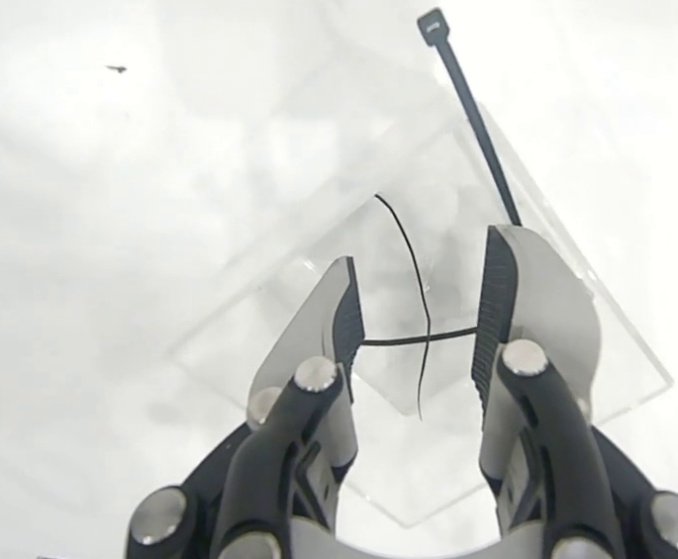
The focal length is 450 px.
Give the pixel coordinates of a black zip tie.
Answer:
(462,91)

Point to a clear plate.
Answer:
(599, 336)

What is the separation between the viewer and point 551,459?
0.222 feet

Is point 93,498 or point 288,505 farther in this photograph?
point 93,498

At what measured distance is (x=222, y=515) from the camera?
0.238 feet

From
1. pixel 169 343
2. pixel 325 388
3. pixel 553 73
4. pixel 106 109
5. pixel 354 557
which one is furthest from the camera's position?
pixel 169 343

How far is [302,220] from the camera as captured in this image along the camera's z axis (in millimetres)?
144

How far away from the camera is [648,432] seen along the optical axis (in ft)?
0.563

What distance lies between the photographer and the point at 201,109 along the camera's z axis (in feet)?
0.430

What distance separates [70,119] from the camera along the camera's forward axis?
0.453 feet

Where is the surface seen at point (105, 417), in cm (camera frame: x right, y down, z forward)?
(-8.9, 5.4, 19.8)

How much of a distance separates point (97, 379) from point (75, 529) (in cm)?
9.6

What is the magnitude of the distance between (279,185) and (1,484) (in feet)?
0.613

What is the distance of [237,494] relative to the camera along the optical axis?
7.4cm

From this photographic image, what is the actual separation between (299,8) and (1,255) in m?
0.124

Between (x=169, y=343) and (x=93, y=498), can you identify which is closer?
(x=169, y=343)

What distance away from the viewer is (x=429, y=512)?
0.692ft

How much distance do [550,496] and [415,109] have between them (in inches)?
3.97

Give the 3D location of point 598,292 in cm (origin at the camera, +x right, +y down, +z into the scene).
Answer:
(9.3, 0.5, 14.2)
